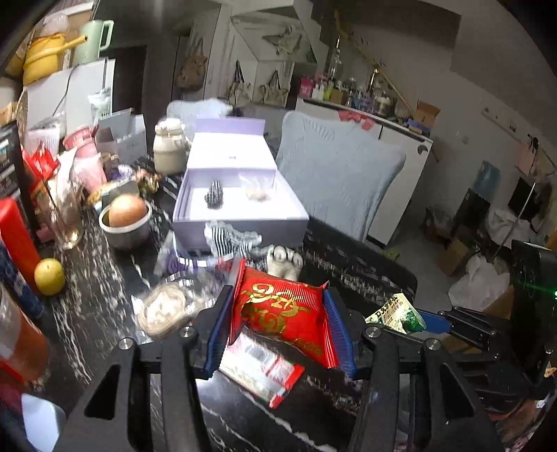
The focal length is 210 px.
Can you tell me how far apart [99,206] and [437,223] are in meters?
2.693

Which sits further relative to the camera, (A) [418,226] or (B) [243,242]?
(A) [418,226]

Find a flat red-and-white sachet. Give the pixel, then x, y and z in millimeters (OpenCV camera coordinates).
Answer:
(261, 372), at (-17, 142, 188)

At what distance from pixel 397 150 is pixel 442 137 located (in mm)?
1943

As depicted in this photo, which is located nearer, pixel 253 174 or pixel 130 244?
pixel 130 244

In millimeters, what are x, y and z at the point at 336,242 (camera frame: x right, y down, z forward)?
(114, 15, 410)

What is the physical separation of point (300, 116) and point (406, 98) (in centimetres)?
146.3

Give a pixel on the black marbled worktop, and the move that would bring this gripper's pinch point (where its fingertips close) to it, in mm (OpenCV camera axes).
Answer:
(104, 278), offset (-260, 30, 108)

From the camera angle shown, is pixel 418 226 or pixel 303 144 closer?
pixel 303 144

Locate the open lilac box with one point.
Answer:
(240,226)

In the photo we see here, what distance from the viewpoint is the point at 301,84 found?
1.515 metres

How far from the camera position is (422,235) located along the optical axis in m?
2.076

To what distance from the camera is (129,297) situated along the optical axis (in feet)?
0.754

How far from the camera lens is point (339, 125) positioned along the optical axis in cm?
66.8

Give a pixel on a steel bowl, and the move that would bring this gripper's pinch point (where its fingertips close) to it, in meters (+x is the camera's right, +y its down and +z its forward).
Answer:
[125,229], offset (-0.223, -0.043, 0.126)

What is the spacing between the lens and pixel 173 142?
0.474 metres

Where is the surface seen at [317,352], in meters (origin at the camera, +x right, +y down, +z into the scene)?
(0.019, 0.058, 0.093)

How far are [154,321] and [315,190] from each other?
0.612m

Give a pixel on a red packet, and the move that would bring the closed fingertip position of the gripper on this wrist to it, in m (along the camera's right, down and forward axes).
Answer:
[282,313], offset (0.002, 0.002, -0.035)

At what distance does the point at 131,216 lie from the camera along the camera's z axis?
0.879 feet

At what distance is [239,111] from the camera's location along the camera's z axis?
2001mm

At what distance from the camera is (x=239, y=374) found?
183mm
